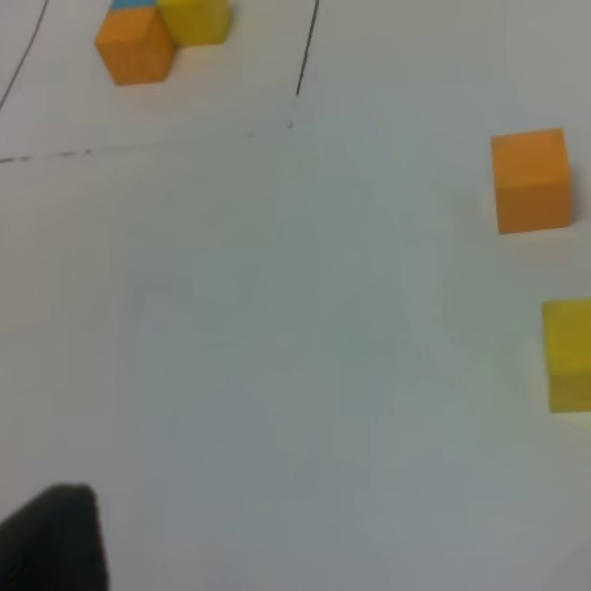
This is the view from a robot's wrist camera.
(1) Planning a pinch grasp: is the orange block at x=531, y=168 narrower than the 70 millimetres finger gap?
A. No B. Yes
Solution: B.
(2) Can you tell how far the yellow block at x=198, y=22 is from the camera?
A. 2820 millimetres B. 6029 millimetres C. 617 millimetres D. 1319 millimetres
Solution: C.
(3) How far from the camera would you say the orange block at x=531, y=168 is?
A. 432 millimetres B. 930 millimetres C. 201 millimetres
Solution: A.
